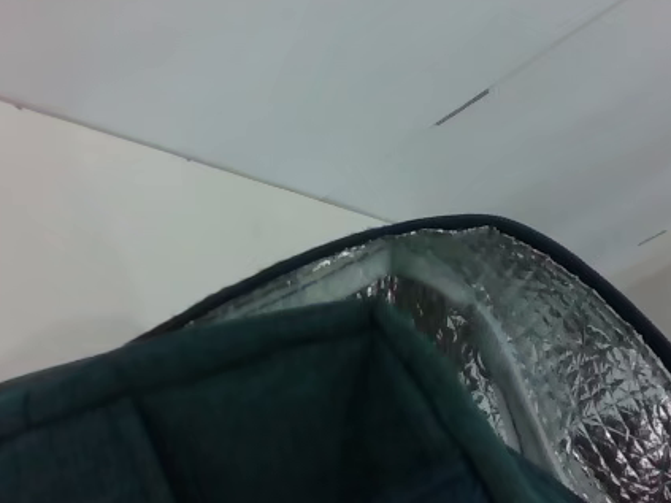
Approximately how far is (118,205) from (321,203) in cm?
24.7

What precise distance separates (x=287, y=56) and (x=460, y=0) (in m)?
0.101

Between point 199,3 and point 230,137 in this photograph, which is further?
point 230,137

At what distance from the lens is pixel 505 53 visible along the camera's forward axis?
61.7cm

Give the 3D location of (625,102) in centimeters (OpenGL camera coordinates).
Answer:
(23.3, 11.9, -78.3)

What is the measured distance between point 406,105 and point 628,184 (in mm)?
456

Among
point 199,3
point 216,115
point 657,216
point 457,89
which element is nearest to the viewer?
point 199,3

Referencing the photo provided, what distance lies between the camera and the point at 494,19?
57.1 cm

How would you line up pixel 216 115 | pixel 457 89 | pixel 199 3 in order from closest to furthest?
1. pixel 199 3
2. pixel 216 115
3. pixel 457 89

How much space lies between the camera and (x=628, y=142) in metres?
0.876

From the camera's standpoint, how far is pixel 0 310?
37.9 cm

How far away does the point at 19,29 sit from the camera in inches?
16.28

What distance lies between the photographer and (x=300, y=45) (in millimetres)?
511

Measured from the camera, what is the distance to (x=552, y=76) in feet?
2.235

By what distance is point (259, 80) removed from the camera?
52.7 centimetres

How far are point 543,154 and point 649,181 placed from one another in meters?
0.254

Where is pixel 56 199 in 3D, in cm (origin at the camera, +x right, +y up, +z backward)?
(-12.8, 2.4, -44.6)

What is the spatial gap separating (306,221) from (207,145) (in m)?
0.128

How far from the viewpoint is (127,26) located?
1.444 feet

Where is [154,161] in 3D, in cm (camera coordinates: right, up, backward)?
(-10.1, 5.0, -54.2)

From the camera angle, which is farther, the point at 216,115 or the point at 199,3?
the point at 216,115
